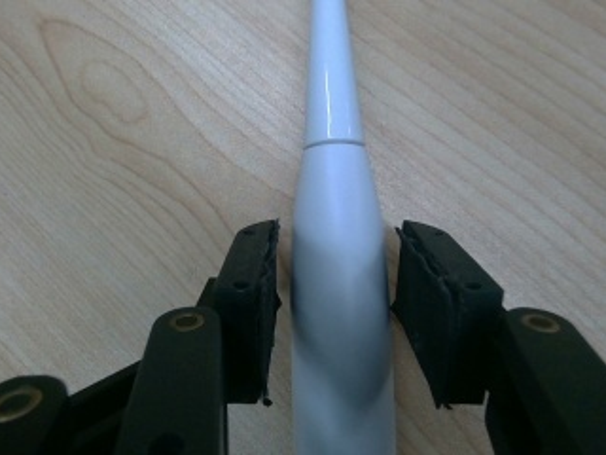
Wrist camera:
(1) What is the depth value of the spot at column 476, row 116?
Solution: 11.6 centimetres
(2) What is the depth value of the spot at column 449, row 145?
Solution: 11.6 centimetres
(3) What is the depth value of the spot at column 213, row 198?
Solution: 11.9 centimetres
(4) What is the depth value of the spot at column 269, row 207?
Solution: 11.9 centimetres
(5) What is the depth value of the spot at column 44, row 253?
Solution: 12.1 centimetres
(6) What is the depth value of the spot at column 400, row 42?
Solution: 11.8 centimetres
